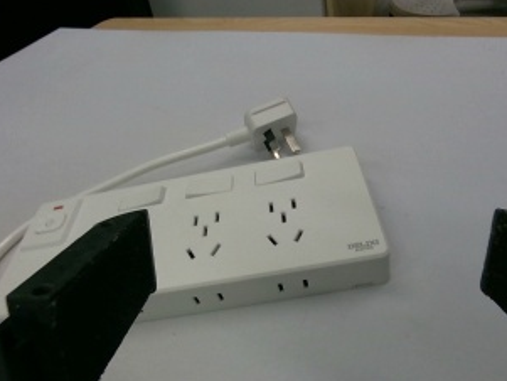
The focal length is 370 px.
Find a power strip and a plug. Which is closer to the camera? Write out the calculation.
Power strip: at (268, 233), depth ≈ 19.3 cm
Plug: at (270, 118), depth ≈ 25.6 cm
Depths: 19.3 < 25.6
Closer to the camera: power strip
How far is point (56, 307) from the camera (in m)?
0.059
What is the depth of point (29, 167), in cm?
32.6
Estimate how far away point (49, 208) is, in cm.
23.7
